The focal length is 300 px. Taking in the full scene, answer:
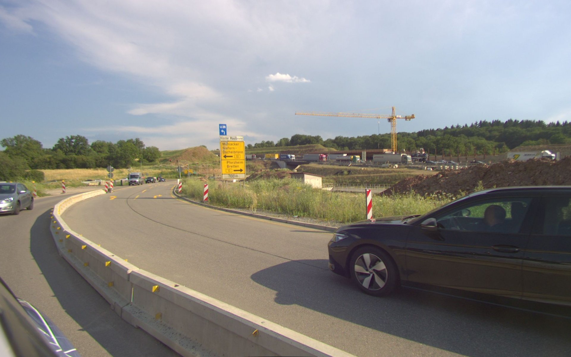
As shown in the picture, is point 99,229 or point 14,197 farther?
point 14,197

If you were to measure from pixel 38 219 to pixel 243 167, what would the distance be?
13795 mm

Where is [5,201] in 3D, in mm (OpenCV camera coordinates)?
(-12605, 1082, 13590)

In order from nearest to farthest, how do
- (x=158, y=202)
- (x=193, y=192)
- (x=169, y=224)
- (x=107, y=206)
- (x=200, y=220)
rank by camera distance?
(x=169, y=224) < (x=200, y=220) < (x=107, y=206) < (x=158, y=202) < (x=193, y=192)

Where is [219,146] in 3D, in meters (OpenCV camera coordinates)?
(-4.78, -2.33, 22.95)

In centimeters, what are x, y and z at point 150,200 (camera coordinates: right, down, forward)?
(-1033, 178, 2344)

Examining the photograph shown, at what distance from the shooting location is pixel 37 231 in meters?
8.96

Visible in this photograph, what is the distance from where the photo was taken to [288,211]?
45.0 feet

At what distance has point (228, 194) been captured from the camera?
17.3 metres

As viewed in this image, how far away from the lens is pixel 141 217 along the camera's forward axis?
12740 mm

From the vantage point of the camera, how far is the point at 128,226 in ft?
33.9

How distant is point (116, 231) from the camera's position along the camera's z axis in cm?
915

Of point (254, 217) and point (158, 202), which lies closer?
point (254, 217)

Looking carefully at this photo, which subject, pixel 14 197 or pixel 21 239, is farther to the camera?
pixel 14 197

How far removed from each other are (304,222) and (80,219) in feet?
30.2

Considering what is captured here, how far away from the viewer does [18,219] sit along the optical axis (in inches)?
479

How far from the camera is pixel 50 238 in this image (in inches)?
311

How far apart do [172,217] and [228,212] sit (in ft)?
9.18

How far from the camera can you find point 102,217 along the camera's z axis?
1280 cm

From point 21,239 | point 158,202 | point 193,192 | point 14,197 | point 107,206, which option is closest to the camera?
point 21,239

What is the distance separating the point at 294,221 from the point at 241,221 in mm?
2152

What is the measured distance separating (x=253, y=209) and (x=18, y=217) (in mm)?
10192

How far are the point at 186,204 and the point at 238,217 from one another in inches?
333
